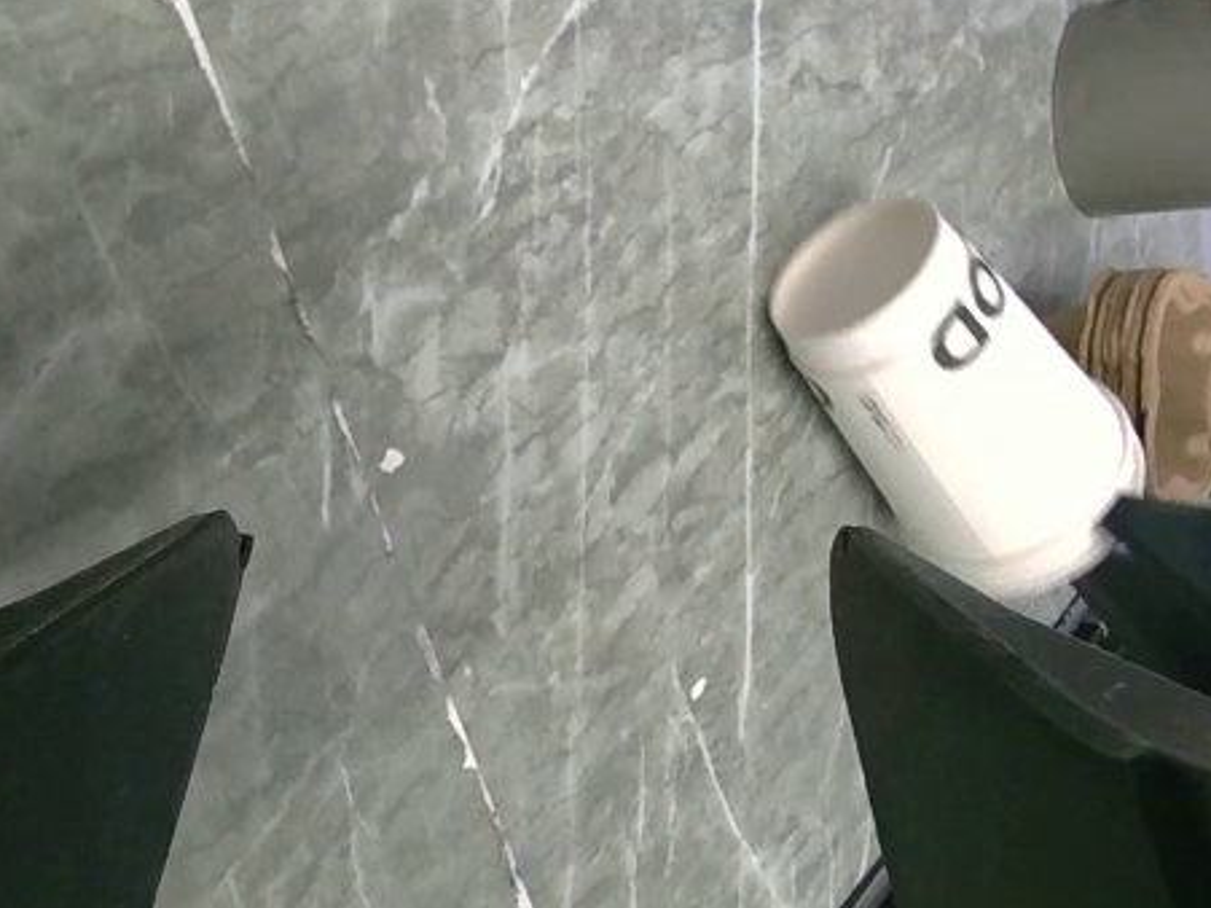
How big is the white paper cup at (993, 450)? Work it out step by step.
Actual span ~ 14.7 cm
Edge pixels: (802, 246), (1097, 562)
Span in pixels = sqrt((1097 - 802)**2 + (562 - 246)**2) = 432 px
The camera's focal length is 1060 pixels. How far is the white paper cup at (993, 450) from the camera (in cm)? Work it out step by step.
Depth = focal length * actual span / span in pixels = 1060 * 14.7 / 432 = 36.1 cm
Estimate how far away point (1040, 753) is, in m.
0.083
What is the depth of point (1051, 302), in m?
0.506
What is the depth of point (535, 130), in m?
0.280
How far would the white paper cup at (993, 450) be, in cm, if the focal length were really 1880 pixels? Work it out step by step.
Depth = focal length * actual span / span in pixels = 1880 * 14.7 / 432 = 64.0 cm
